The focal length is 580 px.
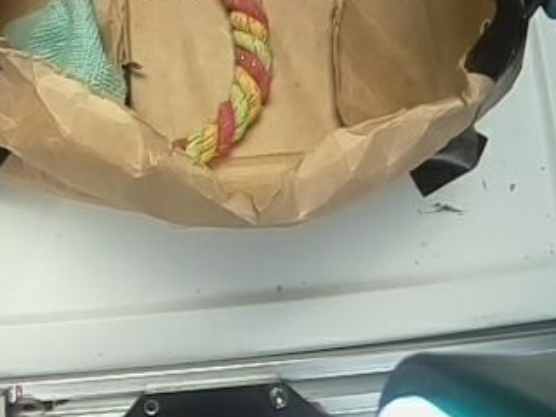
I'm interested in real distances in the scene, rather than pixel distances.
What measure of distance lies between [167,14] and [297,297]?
158 mm

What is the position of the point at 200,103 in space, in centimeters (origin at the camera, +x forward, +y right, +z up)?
(28.6, -3.7, 5.2)

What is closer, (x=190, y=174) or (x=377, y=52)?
(x=190, y=174)

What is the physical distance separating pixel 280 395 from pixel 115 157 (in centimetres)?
15.3

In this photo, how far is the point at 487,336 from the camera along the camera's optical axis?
311 millimetres

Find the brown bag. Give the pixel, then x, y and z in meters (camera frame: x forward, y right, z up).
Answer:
(86, 138), at (0.161, -0.055, 0.021)

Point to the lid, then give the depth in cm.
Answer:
[191,285], 28.4 cm

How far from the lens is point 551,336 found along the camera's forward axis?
0.32 m

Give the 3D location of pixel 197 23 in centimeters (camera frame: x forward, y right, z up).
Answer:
(29.0, -3.9, 9.5)

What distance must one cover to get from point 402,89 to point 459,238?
0.264 feet

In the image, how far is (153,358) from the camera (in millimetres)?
277

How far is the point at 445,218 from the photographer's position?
1.020ft

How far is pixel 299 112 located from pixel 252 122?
0.081ft

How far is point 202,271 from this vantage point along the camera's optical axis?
285 millimetres

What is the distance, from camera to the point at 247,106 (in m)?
0.28

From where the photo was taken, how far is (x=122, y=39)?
11.01 inches

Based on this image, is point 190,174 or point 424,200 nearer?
point 190,174

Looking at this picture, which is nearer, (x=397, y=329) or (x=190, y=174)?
(x=190, y=174)

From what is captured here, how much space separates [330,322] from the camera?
295 millimetres
